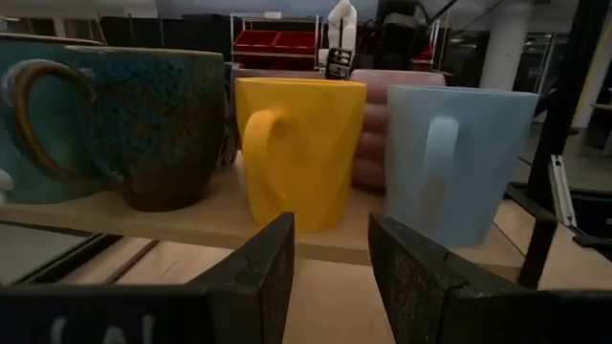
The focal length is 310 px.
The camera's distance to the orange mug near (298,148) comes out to 189 mm.
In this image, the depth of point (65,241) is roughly 411 mm.
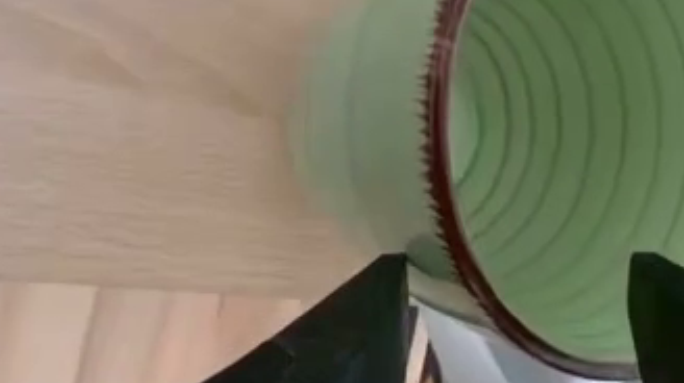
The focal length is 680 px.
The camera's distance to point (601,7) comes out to 140 mm.
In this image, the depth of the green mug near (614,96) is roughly 148 mm.
